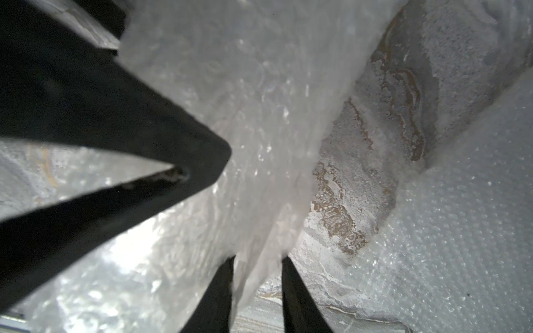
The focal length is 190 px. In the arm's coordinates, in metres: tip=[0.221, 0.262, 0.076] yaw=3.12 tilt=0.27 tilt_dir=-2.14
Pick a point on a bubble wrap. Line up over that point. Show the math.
Bubble wrap: pixel (443, 269)
Spot straight below the gripper: (249, 206)
Error right in the picture ~ 0.220 m
Error up in the picture ~ -0.085 m
Picture right, in the arm's axes = (cos(yaw), sin(yaw)) = (cos(3.12), sin(3.12)) = (-1.000, 0.022)
Picture up, in the arm's axes = (-sin(yaw), cos(yaw)) = (-0.022, -1.000)
Move = error right * picture right + error up * picture up = 0.220 * (-1.000, 0.022) + (-0.085) * (-0.022, -1.000) = (-0.218, 0.090) m
Goal = tip + move = (0.221, 0.262) + (-0.218, 0.090) = (0.003, 0.352) m
Length of the move = sqrt((-0.218)**2 + 0.090**2) = 0.236 m
Already lined up (within 0.02 m)? 0.236 >= 0.02, so no
